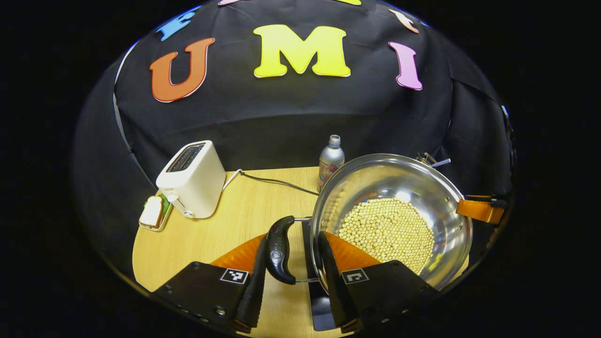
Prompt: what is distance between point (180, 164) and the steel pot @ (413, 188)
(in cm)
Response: 52.3 cm

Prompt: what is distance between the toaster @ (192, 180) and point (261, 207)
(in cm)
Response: 19.4 cm

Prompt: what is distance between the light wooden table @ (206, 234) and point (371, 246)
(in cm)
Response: 36.7 cm

